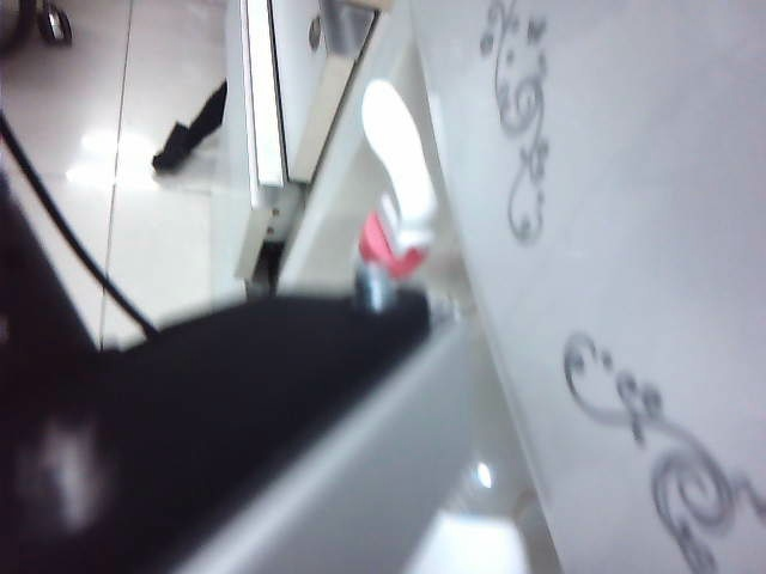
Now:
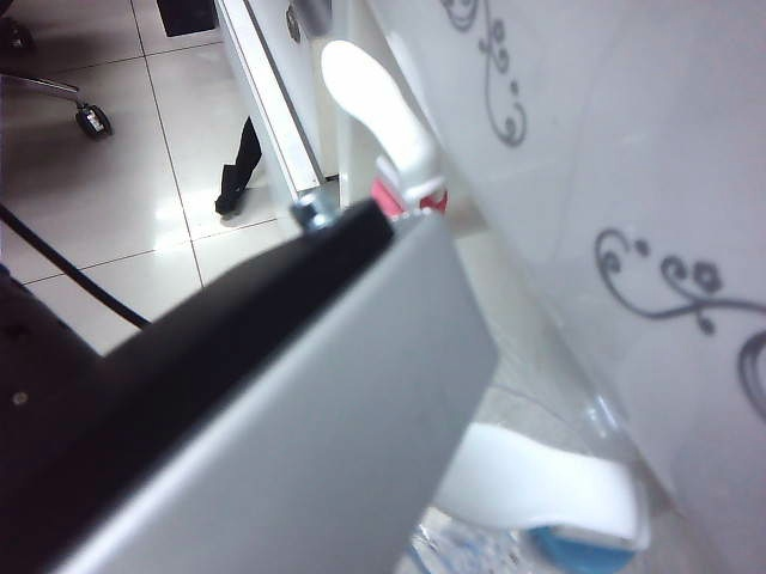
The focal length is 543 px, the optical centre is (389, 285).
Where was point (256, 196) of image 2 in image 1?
[199, 164]
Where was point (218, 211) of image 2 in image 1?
[154, 164]
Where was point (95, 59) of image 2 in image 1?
out of view
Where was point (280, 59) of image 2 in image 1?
[285, 54]
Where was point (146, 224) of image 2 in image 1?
[72, 149]
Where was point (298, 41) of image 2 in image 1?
[315, 49]
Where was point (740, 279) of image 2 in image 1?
[677, 406]
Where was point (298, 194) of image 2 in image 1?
[259, 187]
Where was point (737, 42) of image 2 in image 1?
[733, 247]
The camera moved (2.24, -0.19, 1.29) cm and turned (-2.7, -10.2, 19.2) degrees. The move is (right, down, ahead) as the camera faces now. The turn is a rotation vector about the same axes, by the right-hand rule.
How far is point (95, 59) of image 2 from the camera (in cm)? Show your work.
In image 1: out of view, so can't triangulate
Estimated depth ≈ 140.1 cm
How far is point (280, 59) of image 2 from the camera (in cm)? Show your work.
In image 1: (285, 54)
Lens distortion: small
Corrected for the turn = (285, 54) rotated by (2.7, 10.2, -19.2) degrees = (307, 62)
Shift in x = 307 - 280 = 27 px
Pixels from centre = 307 - 389 = -82 px
Depth = (focal length * move right - pixels from centre * move ahead) / shift = (543 * 2.24 - (-82) * 1.29) / 27 = (1216.32 - (-105.78)) / 27 = 1322.1 / 27 = 49.0 cm
